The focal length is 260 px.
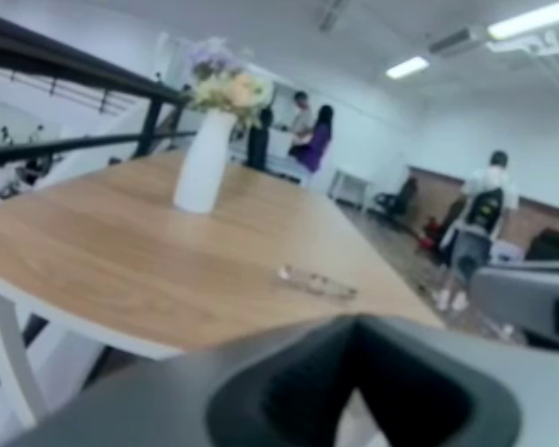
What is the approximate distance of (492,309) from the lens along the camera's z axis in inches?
4.36

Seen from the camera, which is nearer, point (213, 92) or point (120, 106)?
point (213, 92)

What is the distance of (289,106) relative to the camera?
4.892m

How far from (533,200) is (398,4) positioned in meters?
3.384

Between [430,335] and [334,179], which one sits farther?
[334,179]

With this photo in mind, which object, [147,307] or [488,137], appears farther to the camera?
[488,137]

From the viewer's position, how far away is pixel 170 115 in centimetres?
486.9

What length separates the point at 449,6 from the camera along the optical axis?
216.9cm

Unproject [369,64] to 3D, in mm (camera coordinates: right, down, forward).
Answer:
(1793, -3391, 4655)

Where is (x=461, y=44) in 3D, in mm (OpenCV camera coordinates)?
(1979, -2041, 2025)

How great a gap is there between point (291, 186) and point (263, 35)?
4506 millimetres

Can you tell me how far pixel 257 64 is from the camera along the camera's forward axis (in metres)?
4.507

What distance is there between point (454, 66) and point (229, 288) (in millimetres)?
4943

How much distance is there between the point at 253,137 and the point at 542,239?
10.815 ft

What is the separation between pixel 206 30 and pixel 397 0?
3.425 metres

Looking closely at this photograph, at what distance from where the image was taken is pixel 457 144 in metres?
3.819

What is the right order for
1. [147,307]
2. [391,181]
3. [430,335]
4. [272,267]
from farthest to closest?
[391,181] > [272,267] > [147,307] > [430,335]

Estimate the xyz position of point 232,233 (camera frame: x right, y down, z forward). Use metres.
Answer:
(-0.100, 0.021, 0.571)

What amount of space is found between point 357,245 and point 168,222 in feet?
1.659

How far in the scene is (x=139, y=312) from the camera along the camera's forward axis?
0.939ft

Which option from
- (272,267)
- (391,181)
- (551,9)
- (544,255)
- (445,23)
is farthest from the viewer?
(391,181)

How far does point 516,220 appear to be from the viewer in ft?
8.134

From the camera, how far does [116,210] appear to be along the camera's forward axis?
0.477m
